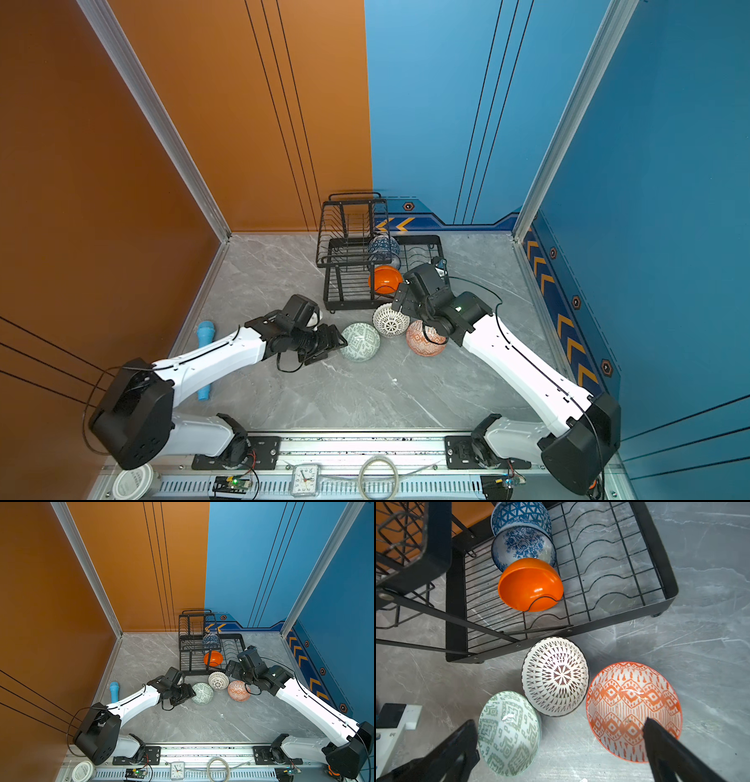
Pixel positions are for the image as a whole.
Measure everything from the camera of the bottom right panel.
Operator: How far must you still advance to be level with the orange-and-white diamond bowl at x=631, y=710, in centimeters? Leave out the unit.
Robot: 12.0
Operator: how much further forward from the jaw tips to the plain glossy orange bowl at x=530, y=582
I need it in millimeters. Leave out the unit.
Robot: 255
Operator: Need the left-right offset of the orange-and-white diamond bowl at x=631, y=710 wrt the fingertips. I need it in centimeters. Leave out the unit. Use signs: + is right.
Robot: 11.5
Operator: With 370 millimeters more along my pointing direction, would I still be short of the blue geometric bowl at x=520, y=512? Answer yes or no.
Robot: no
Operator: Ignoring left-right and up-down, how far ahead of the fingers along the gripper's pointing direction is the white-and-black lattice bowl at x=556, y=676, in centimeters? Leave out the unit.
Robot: 18.0
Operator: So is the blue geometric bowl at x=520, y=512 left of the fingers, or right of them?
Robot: left
